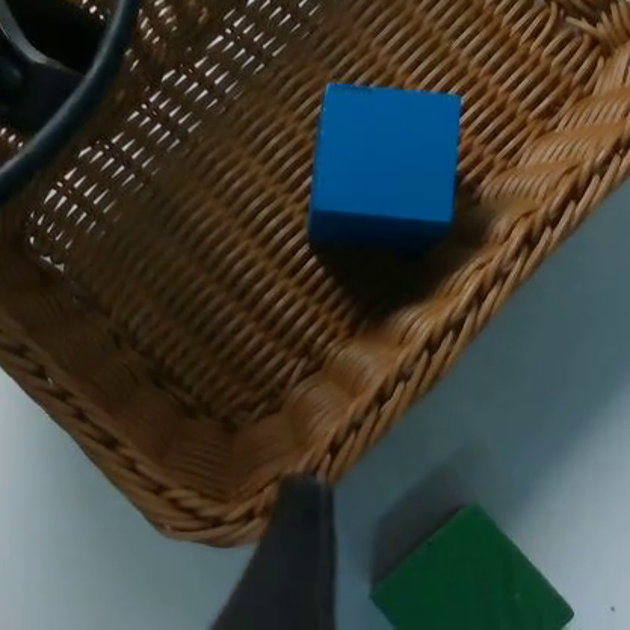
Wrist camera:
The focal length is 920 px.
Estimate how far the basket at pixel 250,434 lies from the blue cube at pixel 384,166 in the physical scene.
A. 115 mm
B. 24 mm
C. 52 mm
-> A
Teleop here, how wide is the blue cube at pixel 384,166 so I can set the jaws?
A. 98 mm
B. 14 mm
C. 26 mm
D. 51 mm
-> D
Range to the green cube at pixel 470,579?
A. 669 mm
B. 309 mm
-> B
